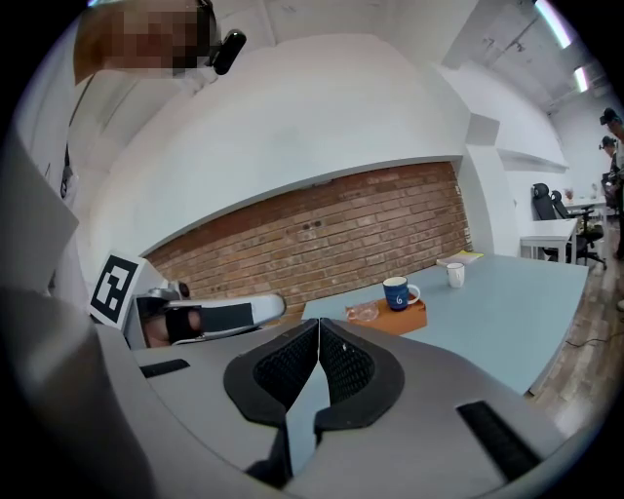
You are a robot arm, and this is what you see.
**Question:** How far off is point x=419, y=313 from whoever took this picture? No need to be exact.
**Answer:** 370 mm

**Question:** Give the 3D distance separating point x=363, y=336 and the blue mug near x=396, y=292. No need to be exact.
**Answer:** 369 mm

**Question:** How much distance separates the camera from the blue mug near x=396, y=292? No need to be exact.
**Answer:** 386 mm

**Question:** what is distance of point x=385, y=185 to the camera
No need to be exact.
**Answer:** 806 mm

**Question:** Can you tell how far point x=352, y=172 is from the camera? No need to be exact.
**Answer:** 754 mm

**Question:** I'd like the distance from the camera to point x=235, y=331. No need to be exact.
**Answer:** 99 mm

